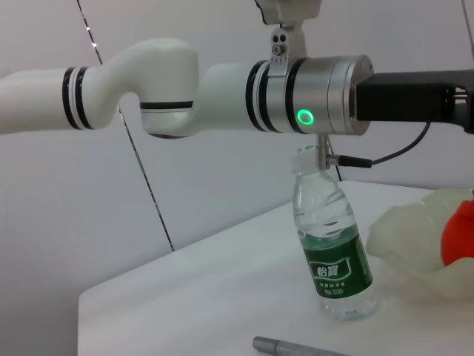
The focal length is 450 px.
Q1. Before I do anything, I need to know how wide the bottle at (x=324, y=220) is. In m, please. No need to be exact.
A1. 0.06 metres.

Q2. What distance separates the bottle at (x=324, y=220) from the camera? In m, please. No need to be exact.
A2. 0.44 metres.

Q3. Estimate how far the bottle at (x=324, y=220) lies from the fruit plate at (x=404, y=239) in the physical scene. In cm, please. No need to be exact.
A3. 15 centimetres.

